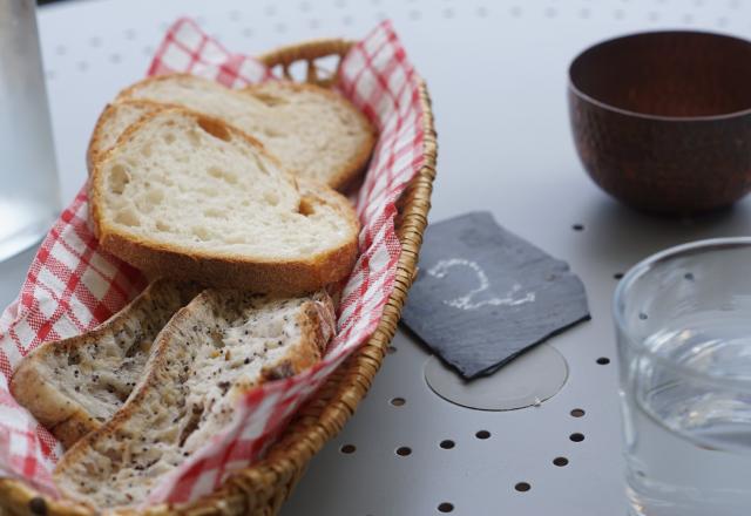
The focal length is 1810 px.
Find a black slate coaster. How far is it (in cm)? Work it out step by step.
Pixel: (489, 294)
Opposite edges: (414, 285), (588, 309)
Span in the image = √((588 − 414)² + (309 − 285)²) = 176 px
True span ≈ 7.3 cm
Distance from the camera = focal length × true span ÷ span in the image = 1810 × 7.3 ÷ 176 = 75.1 cm
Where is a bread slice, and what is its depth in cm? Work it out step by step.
Pixel: (193, 388)
Opposite edges: (68, 496), (324, 292)
Span in the image = √((324 − 68)² + (496 − 292)²) = 327 px
True span ≈ 11.3 cm
Distance from the camera = focal length × true span ÷ span in the image = 1810 × 11.3 ÷ 327 = 62.5 cm
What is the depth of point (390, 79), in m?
0.85
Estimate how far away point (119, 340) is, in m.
0.67
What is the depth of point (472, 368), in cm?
70.4
